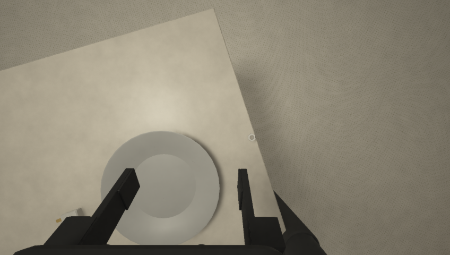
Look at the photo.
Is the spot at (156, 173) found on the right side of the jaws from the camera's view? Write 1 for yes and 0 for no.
0

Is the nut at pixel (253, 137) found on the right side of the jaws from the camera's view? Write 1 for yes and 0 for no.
1

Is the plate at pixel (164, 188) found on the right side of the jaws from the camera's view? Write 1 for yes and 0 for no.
0

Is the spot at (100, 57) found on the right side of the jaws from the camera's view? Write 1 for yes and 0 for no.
0

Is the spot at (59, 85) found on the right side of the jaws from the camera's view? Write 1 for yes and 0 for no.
0

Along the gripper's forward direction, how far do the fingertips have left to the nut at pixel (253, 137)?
Approximately 246 millimeters.

